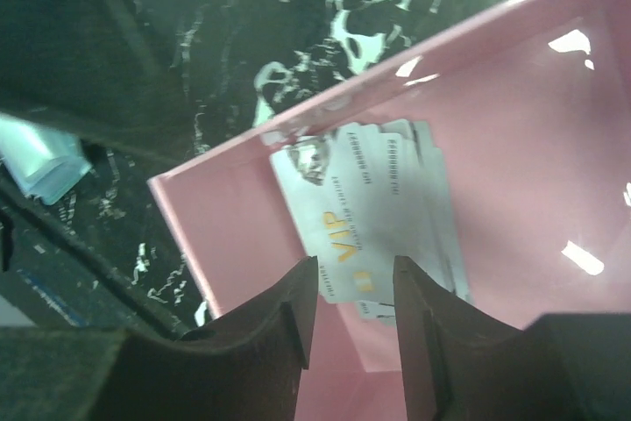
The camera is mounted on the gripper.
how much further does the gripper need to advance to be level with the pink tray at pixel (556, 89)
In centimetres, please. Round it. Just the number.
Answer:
5
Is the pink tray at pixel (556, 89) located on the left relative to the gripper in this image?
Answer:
Nope
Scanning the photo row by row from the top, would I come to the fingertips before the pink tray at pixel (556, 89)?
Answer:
Nope
